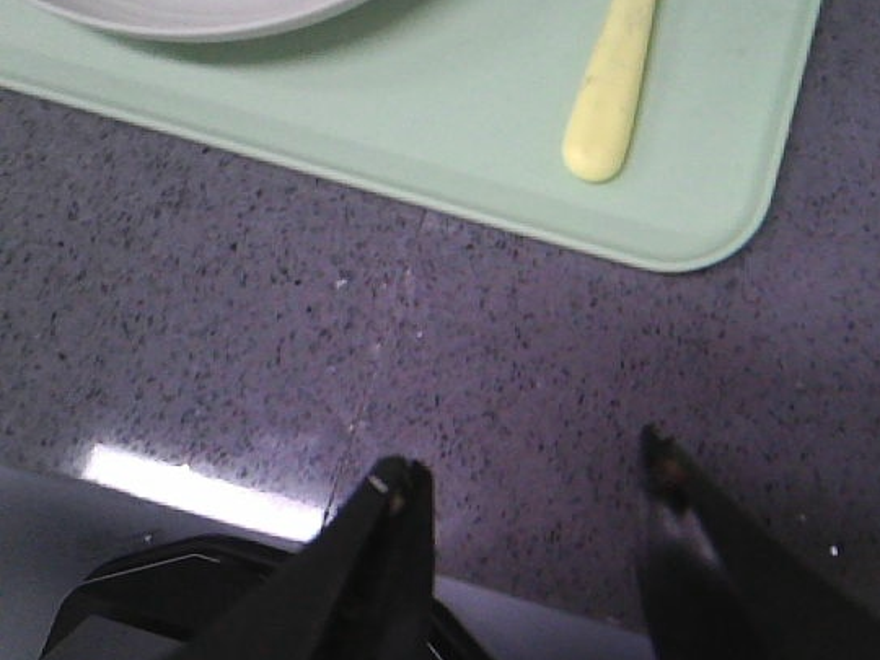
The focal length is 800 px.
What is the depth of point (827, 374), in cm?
26.6
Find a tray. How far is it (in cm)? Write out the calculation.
Location: (431, 96)
Opposite edges: (38, 95), (796, 95)
Size in pixels = 796 − 38 = 758 px
Physical size ≈ 26.3 cm
Distance = focal length × physical size / size in pixels = 800 × 26.3 / 758 = 27.8 cm
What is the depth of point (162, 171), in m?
0.28
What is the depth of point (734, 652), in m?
0.07
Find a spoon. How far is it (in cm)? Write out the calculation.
Location: (597, 137)
Opposite edges: (596, 41), (645, 53)
Size in pixels = √((645 − 596)² + (53 − 41)²) = 50 px
Physical size ≈ 1.8 cm
Distance = focal length × physical size / size in pixels = 800 × 1.8 / 50 = 28.8 cm
